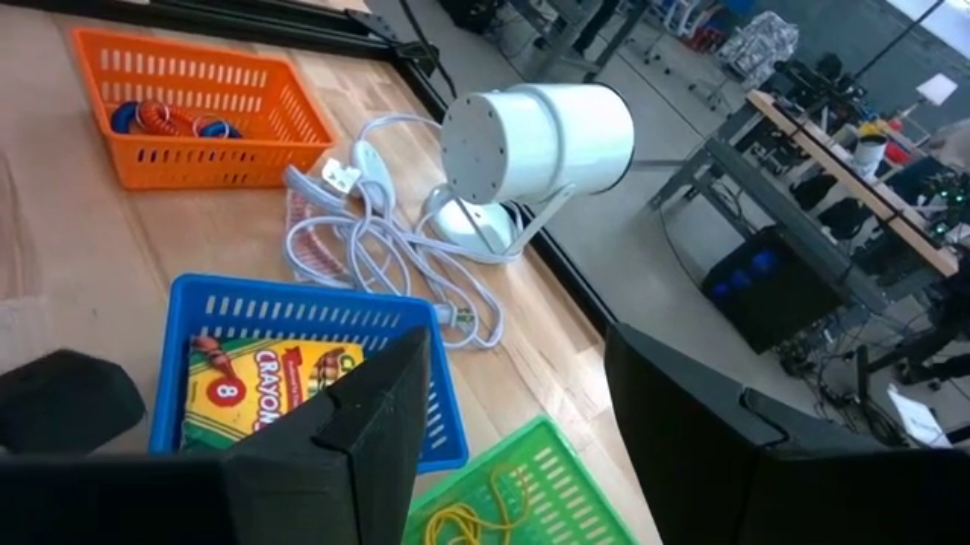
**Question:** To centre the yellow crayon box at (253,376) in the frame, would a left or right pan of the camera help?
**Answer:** left

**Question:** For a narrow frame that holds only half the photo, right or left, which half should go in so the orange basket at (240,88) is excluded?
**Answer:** right

